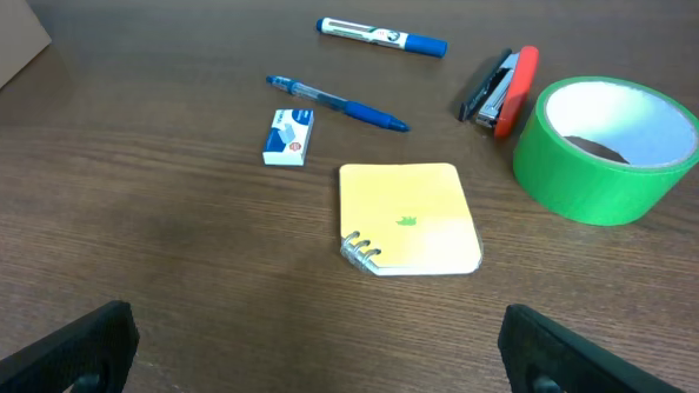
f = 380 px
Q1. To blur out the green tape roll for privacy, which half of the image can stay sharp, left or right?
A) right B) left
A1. B) left

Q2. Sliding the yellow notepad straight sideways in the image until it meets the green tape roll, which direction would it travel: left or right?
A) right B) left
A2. A) right

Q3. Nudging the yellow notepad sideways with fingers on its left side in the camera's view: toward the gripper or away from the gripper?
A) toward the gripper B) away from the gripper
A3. B) away from the gripper

